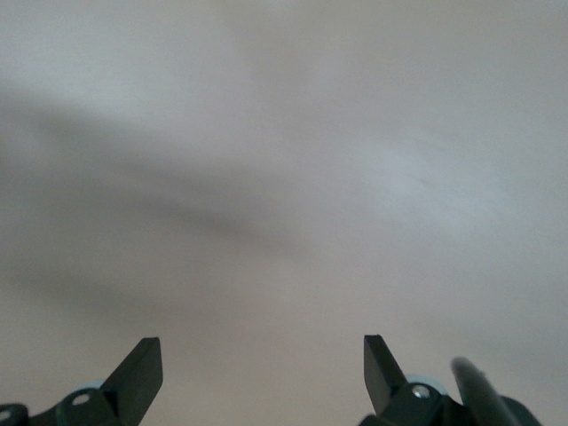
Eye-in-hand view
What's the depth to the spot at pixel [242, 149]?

The depth is 47.7 cm.

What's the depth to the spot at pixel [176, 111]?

The depth is 47.7 cm.

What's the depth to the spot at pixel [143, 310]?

The depth is 51.5 cm.

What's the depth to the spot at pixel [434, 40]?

The depth is 44.2 cm.

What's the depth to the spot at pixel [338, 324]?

The depth is 49.4 cm.

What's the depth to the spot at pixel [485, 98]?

The depth is 44.5 cm.

